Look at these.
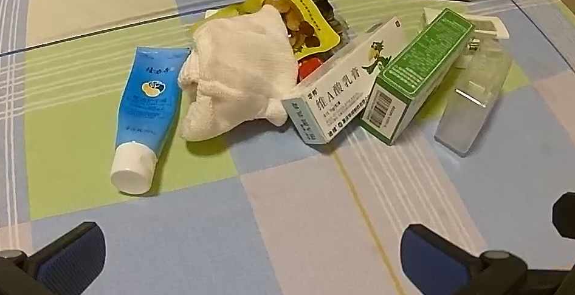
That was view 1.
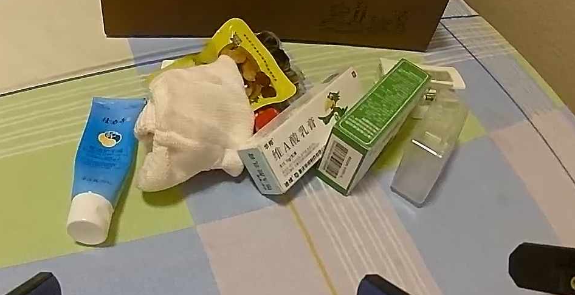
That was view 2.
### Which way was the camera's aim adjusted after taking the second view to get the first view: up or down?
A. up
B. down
B. down

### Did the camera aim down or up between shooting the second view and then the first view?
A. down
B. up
A. down

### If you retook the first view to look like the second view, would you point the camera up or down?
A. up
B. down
A. up

